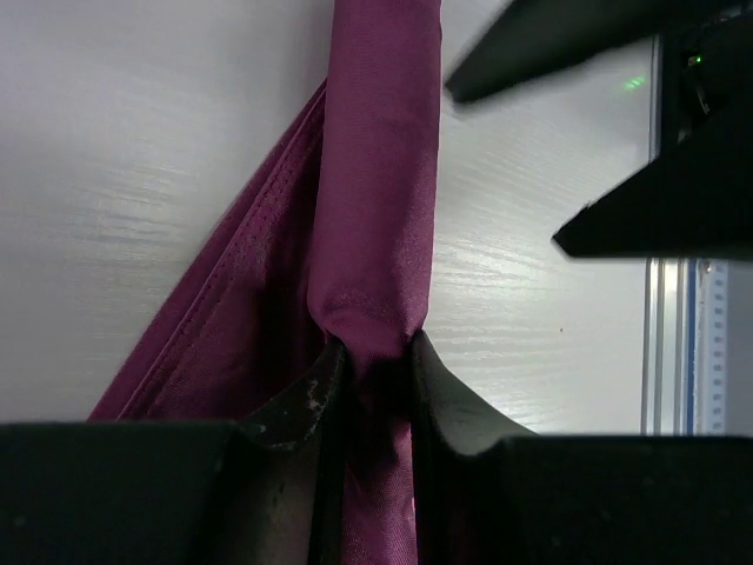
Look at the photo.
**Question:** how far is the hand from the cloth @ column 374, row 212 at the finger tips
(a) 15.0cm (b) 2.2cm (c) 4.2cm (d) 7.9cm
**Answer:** (c)

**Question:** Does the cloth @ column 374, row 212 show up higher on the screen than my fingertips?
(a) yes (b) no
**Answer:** (a)

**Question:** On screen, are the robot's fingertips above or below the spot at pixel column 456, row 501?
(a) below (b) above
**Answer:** (b)

